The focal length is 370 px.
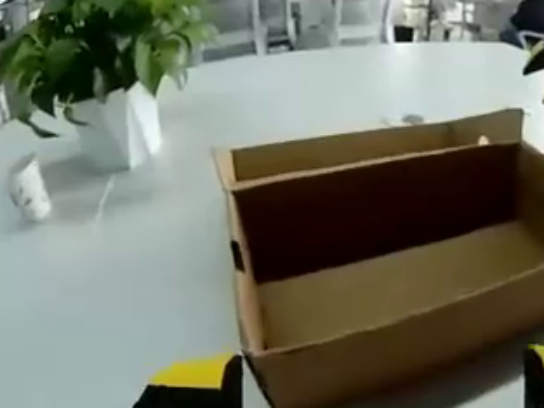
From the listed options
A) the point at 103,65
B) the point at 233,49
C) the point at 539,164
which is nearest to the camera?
the point at 539,164

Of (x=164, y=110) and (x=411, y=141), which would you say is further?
(x=164, y=110)

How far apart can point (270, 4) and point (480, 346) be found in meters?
3.05

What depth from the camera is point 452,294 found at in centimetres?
27.8

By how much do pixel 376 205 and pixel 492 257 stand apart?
126 millimetres

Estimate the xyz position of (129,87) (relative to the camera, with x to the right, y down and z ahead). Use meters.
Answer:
(-0.212, -0.158, 0.482)

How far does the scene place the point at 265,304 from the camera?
0.31 m

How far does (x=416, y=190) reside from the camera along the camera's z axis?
0.31 metres

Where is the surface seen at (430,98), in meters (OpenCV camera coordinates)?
(0.295, -0.206, 0.637)

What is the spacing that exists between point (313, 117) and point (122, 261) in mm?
394

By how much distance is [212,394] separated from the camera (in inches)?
3.61

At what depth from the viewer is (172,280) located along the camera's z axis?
35.3 cm

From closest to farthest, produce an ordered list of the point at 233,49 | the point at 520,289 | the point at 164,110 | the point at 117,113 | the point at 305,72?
the point at 520,289 < the point at 117,113 < the point at 164,110 < the point at 305,72 < the point at 233,49

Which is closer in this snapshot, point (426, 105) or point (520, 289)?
point (520, 289)

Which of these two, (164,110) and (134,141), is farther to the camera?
(164,110)

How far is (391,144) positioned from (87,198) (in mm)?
446

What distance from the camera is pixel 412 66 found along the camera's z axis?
0.82 metres

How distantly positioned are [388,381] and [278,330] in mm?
99

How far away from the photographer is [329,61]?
2.981 ft

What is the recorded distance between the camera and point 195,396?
91 millimetres

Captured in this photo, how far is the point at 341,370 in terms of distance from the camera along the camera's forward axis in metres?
0.19

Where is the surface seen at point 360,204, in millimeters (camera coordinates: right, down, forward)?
(77, 0, 314)

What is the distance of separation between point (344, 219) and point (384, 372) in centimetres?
14.7
